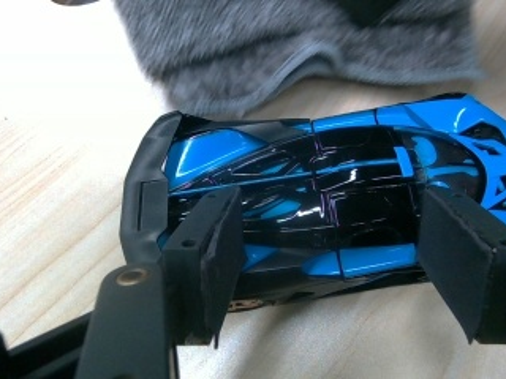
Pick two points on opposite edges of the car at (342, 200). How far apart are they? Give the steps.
Real span ≈ 6.1 cm
Opposite edges: (337, 115), (349, 290)
Span in the image = sqrt((349 - 337)^2 + (290 - 115)^2) = 175 px
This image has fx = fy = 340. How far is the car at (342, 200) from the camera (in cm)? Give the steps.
Distance = focal length * real span / span in the image = 340 * 6.1 / 175 = 11.9 cm
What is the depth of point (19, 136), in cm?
16.2
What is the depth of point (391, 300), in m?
0.123
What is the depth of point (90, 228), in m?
0.139
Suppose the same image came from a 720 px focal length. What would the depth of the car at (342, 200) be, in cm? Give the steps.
Distance = focal length * real span / span in the image = 720 * 6.1 / 175 = 25.1 cm
